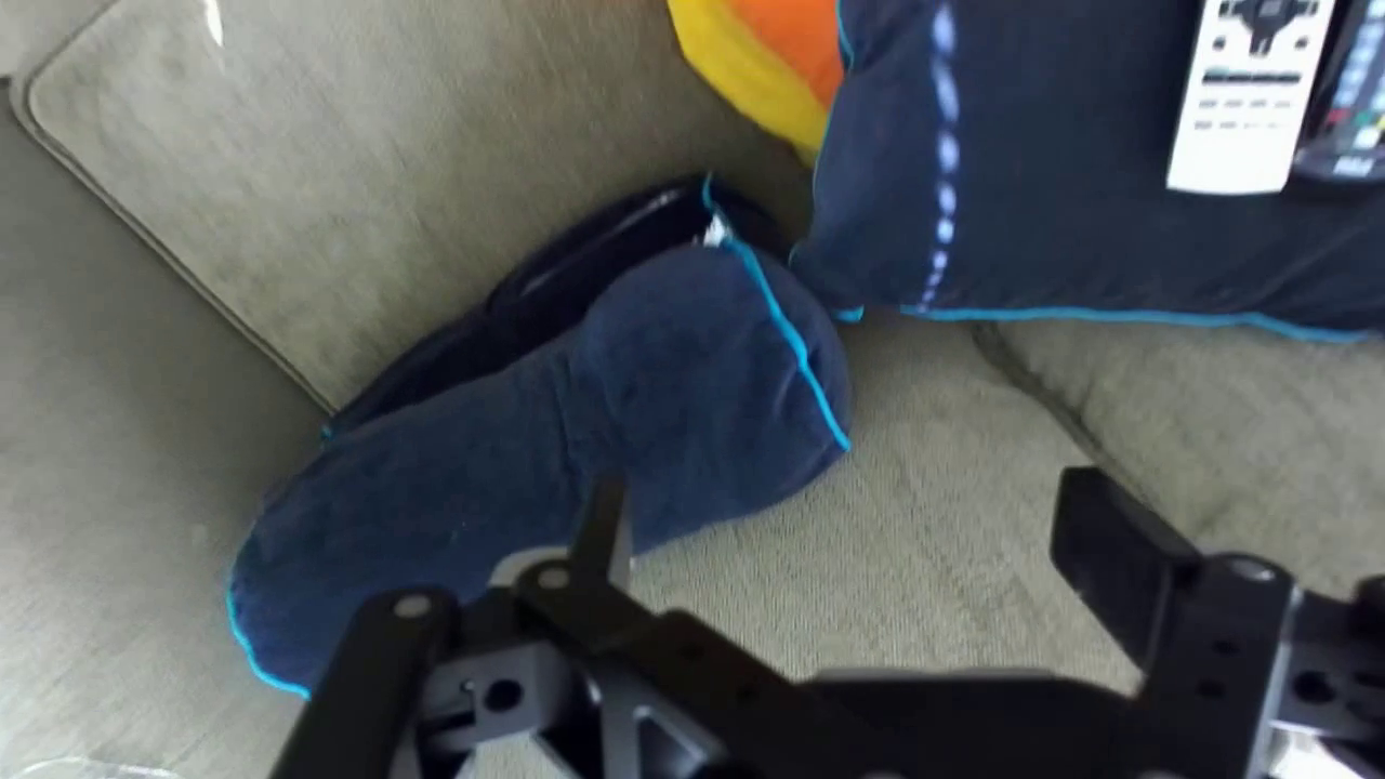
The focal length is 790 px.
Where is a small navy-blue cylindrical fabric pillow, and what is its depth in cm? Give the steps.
Position in the image: (685, 396)
Opposite edges: (233, 574), (835, 331)
Apparent size = sqrt((835 - 233)^2 + (574 - 331)^2) = 649 px
True size: about 40.8 cm
Depth = focal length * true size / apparent size = 790 * 40.8 / 649 = 49.7 cm
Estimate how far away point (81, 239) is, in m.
0.64
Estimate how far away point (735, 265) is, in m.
0.44
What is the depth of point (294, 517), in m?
0.50
